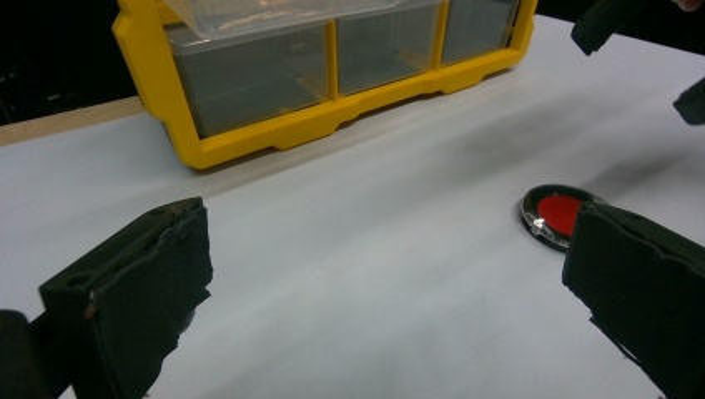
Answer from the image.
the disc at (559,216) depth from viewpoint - 23.3 cm.
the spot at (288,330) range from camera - 18.4 cm.
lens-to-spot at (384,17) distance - 30.1 cm.
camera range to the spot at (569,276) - 8.6 cm.
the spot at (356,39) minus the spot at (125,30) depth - 9.8 cm.
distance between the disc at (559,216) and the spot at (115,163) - 33.5 cm.
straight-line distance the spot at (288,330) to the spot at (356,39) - 23.2 cm.
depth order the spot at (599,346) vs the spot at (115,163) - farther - The spot at (115,163).
